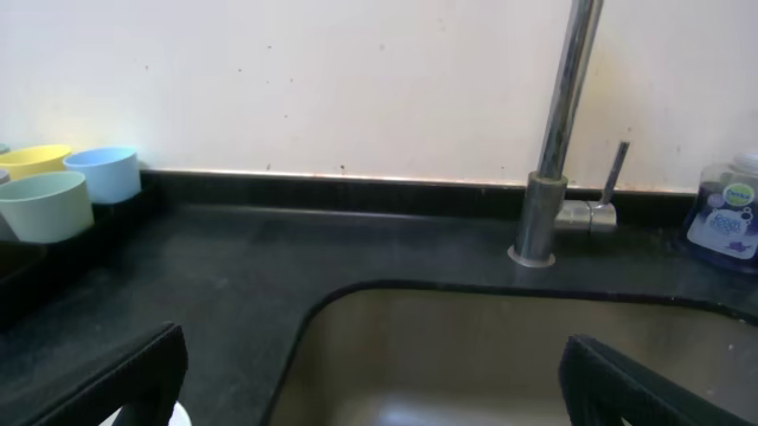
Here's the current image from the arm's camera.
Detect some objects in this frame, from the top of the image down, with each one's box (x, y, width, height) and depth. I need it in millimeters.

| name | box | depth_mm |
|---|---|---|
| metal faucet | [508, 0, 121, 267] | 386 |
| yellow cup | [0, 144, 71, 36] | 449 |
| light blue cup | [64, 147, 77, 57] | 448 |
| purple soap bottle | [682, 151, 76, 122] | 412 |
| light green cup | [0, 172, 94, 71] | 365 |
| black tray | [0, 176, 163, 153] | 339 |
| kitchen sink | [269, 290, 489, 136] | 401 |

